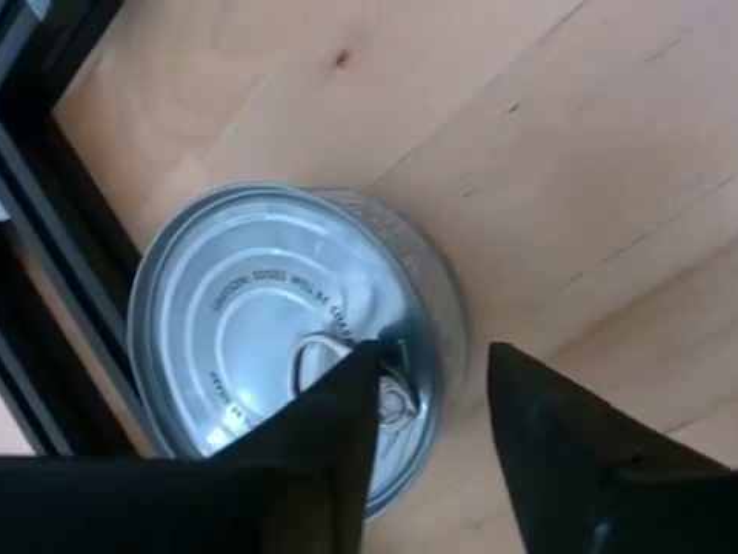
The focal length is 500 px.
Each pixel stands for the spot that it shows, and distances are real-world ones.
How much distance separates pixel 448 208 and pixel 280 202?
39 mm

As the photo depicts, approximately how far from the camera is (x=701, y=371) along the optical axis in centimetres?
10.1

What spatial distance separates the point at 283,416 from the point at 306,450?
0.01 meters

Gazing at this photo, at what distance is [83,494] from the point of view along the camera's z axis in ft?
0.12

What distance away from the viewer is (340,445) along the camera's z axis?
0.215 ft

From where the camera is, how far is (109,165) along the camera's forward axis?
0.508 feet

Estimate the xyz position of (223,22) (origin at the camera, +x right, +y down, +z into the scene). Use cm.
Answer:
(-3.8, -6.6, 13.1)

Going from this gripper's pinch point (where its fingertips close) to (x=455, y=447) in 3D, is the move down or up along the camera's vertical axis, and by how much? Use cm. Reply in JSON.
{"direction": "down", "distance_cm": 2.3}

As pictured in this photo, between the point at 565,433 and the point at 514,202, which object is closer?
the point at 565,433

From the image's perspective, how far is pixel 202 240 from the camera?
0.12 metres

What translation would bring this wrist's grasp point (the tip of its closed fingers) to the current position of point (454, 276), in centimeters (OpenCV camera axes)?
(0.6, -2.0, 1.0)

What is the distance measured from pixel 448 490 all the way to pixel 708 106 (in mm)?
106

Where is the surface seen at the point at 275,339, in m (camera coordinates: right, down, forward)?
(-0.022, 0.015, 0.119)

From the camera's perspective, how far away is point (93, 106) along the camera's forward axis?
15.3 centimetres

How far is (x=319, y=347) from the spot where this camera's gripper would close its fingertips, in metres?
0.03

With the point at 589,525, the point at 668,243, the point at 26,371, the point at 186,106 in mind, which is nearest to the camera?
the point at 589,525

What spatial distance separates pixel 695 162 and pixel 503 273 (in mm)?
44

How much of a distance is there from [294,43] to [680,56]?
0.09m

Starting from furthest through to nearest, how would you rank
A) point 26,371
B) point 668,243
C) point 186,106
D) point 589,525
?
point 26,371 > point 186,106 > point 668,243 > point 589,525

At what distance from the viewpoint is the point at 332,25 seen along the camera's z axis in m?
0.12

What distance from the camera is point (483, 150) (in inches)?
4.38

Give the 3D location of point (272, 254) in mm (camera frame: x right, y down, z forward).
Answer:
(-22, -5, 116)

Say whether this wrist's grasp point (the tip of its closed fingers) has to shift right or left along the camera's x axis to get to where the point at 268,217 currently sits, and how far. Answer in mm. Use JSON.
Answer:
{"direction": "left", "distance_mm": 38}

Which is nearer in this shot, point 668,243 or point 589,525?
point 589,525

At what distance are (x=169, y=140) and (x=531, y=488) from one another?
0.13m

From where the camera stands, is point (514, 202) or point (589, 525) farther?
point (514, 202)

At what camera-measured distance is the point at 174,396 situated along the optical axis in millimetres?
128
